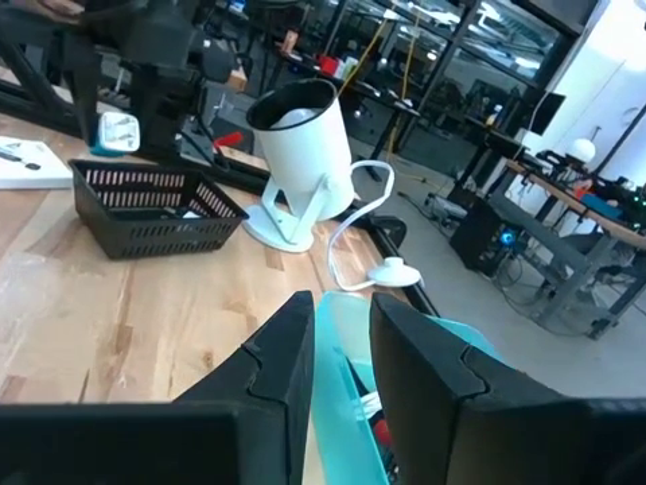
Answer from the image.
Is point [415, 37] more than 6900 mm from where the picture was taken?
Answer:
Nope
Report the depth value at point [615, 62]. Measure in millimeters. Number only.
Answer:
4006
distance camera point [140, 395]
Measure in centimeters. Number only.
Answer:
28.7
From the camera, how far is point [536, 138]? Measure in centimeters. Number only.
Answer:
379.6
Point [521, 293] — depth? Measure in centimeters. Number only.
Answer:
330.9
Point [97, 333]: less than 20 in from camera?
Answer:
Yep
